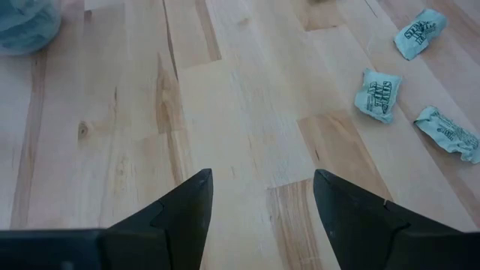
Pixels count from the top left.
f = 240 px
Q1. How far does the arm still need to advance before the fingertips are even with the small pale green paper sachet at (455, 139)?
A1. In the pointing direction, the distance still to close between the jaws and the small pale green paper sachet at (455, 139) is 7.0 centimeters.

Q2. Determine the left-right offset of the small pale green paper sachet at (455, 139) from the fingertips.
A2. The left/right gap between the gripper fingers and the small pale green paper sachet at (455, 139) measures 14.7 centimeters right.

